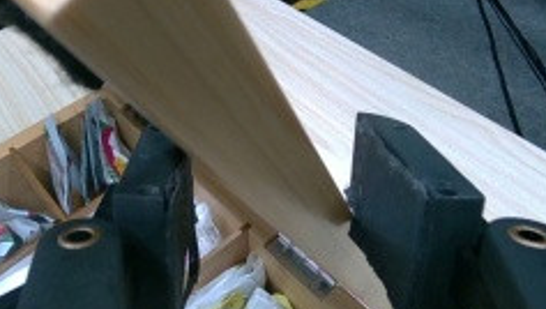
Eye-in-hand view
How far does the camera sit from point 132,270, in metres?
0.072 metres.
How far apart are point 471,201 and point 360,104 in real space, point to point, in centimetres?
36.0 centimetres.
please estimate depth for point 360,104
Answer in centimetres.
42.7 centimetres.
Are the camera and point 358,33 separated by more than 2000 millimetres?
Nope.
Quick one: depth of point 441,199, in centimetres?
7.3 centimetres.
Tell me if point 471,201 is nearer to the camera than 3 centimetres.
Nope.
